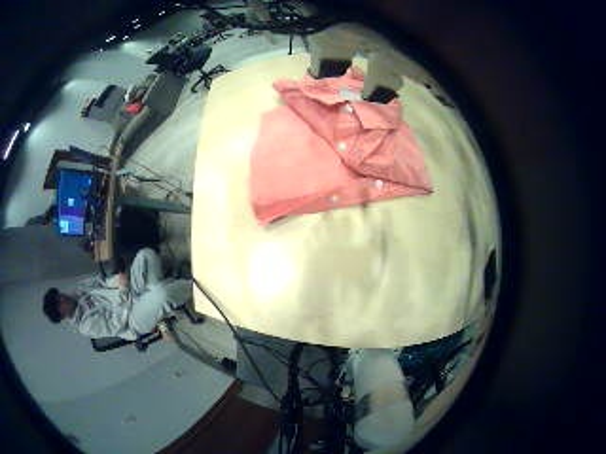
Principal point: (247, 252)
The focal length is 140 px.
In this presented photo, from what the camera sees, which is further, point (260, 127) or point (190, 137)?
point (190, 137)

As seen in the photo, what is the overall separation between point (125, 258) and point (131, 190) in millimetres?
1480

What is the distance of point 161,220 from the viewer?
5.423 feet

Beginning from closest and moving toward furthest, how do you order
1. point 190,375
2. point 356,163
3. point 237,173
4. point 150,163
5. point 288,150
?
point 356,163
point 288,150
point 237,173
point 190,375
point 150,163

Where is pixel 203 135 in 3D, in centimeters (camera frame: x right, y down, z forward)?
(-11.6, -30.6, 29.4)

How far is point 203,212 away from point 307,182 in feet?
0.722

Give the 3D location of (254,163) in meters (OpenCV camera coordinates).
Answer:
(0.012, -0.155, 0.224)

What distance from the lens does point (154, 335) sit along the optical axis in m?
0.967

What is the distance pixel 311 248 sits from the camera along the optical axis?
0.683 feet

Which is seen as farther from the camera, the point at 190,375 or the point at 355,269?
the point at 190,375

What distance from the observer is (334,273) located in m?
0.194

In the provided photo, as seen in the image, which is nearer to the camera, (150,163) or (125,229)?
(125,229)

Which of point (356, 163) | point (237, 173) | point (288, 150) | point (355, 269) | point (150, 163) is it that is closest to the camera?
point (356, 163)

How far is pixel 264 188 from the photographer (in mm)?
204

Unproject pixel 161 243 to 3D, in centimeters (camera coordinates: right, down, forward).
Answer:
(-111.8, -11.4, 167.2)

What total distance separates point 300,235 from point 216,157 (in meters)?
0.248

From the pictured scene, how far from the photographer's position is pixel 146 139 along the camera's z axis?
200.7 centimetres

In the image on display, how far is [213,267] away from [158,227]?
6.121ft

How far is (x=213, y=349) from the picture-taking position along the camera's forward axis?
1.364m

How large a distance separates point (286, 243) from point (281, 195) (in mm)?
76

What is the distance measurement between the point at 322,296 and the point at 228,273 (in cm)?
17.9

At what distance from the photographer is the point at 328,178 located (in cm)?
17.6

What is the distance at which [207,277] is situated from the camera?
0.309 metres
